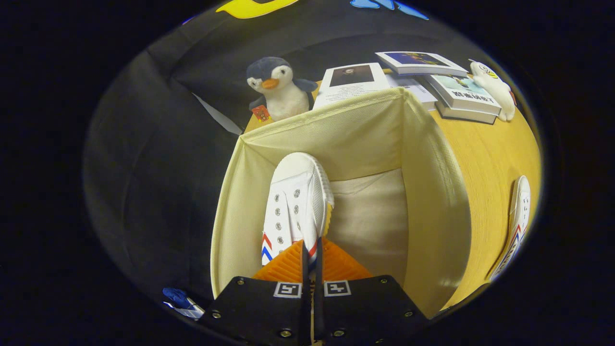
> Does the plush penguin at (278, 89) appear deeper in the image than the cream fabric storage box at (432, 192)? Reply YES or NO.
YES
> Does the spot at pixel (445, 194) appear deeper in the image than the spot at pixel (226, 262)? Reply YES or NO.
NO
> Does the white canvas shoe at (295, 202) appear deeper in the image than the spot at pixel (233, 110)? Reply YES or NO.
NO
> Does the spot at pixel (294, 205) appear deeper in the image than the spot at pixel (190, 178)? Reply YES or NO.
NO
